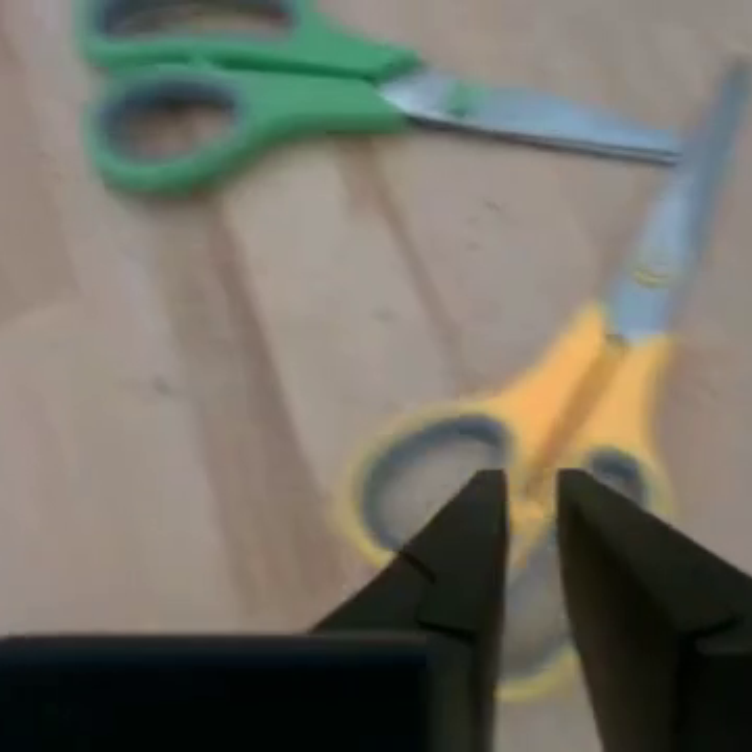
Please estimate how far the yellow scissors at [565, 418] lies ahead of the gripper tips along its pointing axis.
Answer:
Approx. 63 mm.
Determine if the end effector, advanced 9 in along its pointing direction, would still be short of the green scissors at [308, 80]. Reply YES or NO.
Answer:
NO
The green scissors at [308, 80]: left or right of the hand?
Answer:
Left, as far as I can tell.
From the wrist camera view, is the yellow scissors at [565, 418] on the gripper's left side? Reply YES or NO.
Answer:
NO
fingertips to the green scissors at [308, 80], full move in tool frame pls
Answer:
It's 55 mm left, 69 mm up and 115 mm forward.
